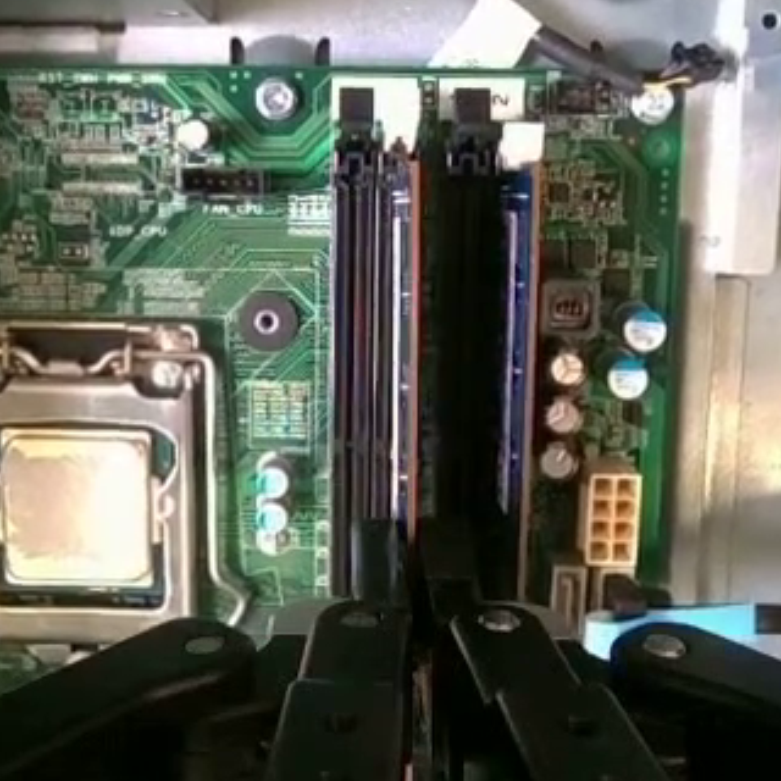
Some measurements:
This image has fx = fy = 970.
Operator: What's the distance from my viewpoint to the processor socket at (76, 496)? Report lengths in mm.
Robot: 192 mm from the camera.
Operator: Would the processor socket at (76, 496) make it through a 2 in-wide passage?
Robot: yes
